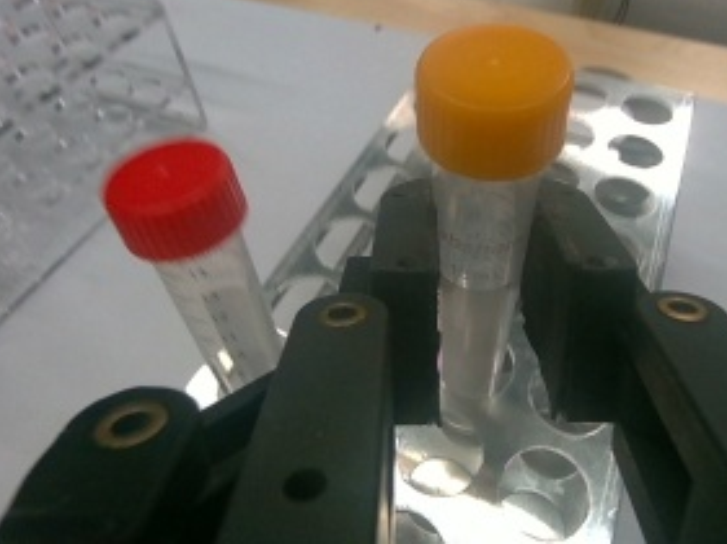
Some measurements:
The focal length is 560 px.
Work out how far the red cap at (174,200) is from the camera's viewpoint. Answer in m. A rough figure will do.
approx. 0.09 m

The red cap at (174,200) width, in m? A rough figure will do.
approx. 0.02 m

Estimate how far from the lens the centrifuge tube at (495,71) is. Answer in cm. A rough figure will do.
approx. 6 cm

